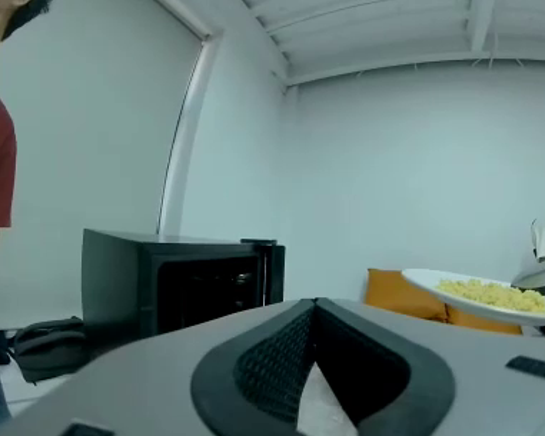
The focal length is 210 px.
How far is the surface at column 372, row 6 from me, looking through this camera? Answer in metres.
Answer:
1.161 m
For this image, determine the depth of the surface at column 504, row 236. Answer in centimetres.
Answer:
106.6 cm
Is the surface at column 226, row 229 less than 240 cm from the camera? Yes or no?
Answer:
Yes
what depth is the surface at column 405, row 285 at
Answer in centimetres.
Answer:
126.6 cm
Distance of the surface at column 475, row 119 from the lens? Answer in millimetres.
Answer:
1212 mm
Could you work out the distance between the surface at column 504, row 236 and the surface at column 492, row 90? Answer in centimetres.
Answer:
132.9 cm
